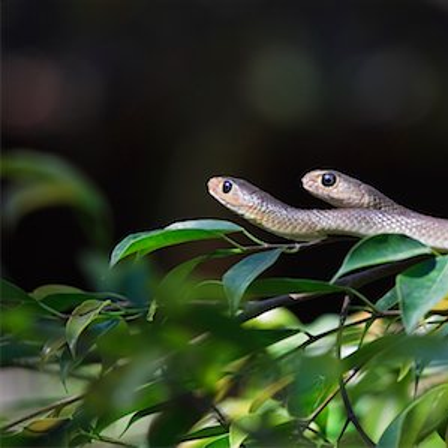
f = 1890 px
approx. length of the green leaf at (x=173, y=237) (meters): 0.065
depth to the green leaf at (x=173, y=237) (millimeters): 971
